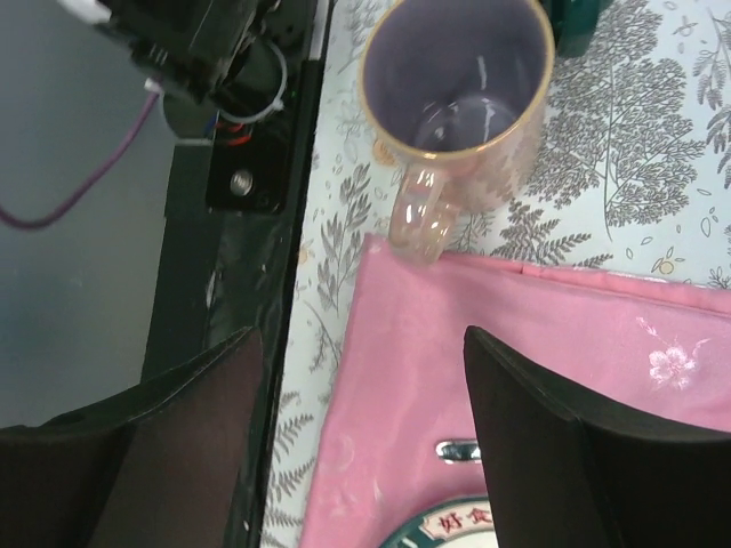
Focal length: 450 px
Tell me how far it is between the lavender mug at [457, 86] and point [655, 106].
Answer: 124 millimetres
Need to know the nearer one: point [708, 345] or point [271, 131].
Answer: Point [708, 345]
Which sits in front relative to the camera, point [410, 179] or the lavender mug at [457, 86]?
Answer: Point [410, 179]
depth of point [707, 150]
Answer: 265 millimetres
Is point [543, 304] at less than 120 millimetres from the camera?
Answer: No
